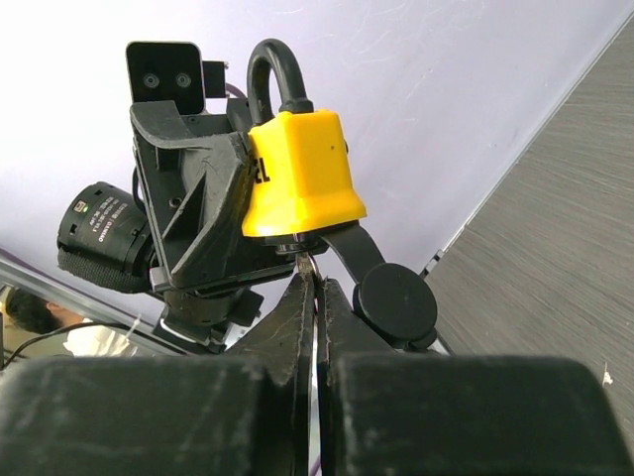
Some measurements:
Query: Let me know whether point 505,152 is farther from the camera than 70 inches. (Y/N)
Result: N.
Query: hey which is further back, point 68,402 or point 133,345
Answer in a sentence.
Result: Of point 68,402 and point 133,345, the one with the larger depth is point 133,345.
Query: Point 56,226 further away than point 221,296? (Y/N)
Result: Y.
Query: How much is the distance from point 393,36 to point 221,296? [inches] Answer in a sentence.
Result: The Euclidean distance from point 393,36 to point 221,296 measures 20.0 inches.
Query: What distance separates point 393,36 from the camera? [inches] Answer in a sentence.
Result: Relative to the camera, point 393,36 sits at a depth of 24.4 inches.
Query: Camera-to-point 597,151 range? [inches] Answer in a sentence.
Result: The z-distance from the camera to point 597,151 is 20.2 inches.
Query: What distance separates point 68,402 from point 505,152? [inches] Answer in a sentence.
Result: Measured point to point, point 68,402 and point 505,152 are 30.6 inches apart.
